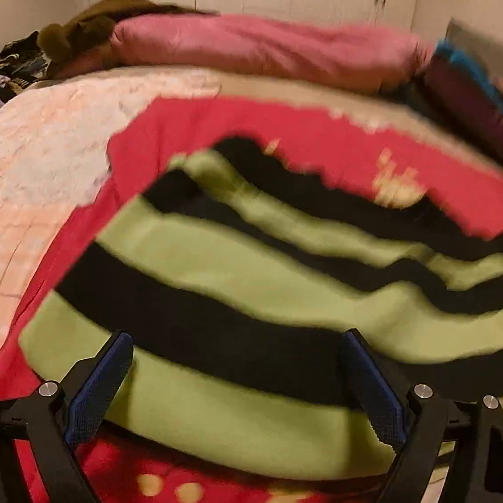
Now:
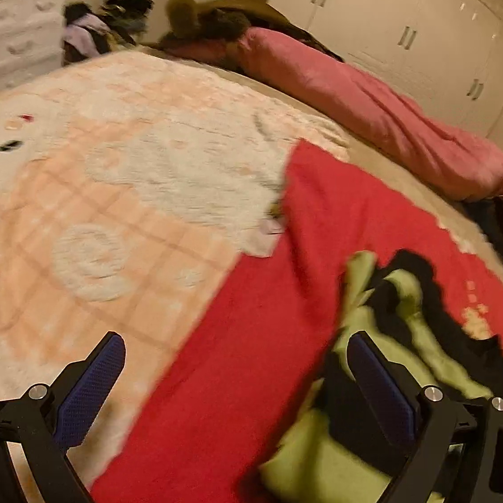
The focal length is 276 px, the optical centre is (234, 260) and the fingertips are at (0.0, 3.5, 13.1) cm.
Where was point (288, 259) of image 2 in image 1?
[110, 197]
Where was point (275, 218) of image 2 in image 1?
[110, 171]
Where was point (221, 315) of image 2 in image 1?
[51, 259]
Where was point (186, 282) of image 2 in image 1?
[35, 246]
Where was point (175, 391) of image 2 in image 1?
[15, 323]
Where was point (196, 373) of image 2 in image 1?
[29, 306]
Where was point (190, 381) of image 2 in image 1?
[24, 313]
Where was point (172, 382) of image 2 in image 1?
[16, 318]
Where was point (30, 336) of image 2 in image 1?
out of view
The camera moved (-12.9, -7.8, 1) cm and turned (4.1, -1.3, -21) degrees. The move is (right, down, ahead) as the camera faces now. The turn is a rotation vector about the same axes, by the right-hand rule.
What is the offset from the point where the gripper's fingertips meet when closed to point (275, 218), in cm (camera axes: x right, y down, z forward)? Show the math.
In image 1: (110, 171)
Lens distortion: too large to triangulate
Depth by eye: about 26.5 cm
Right of the camera = (x - centre x) * depth / focal length = (275 - 234) * 26.5 / 276 = 3.9 cm
Down from the camera = (y - centre y) * depth / focal length = (218 - 260) * 26.5 / 276 = -4.0 cm
From the fingertips = (right, down, depth) - fingertips = (3.9, -4.0, 26.5) - (0.0, 3.5, 13.1) = (3.9, -7.5, 13.4) cm
Between the fingers? no
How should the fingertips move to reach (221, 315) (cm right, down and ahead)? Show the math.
In image 1: (51, 259)
Lens distortion: too large to triangulate
Depth by eye: about 18.6 cm
Right of the camera = (x - centre x) * depth / focal length = (221 - 234) * 18.6 / 276 = -0.9 cm
Down from the camera = (y - centre y) * depth / focal length = (315 - 260) * 18.6 / 276 = 3.7 cm
From the fingertips = (right, down, depth) - fingertips = (-0.9, 3.7, 18.6) - (0.0, 3.5, 13.1) = (-0.9, 0.2, 5.5) cm
Between the fingers? no
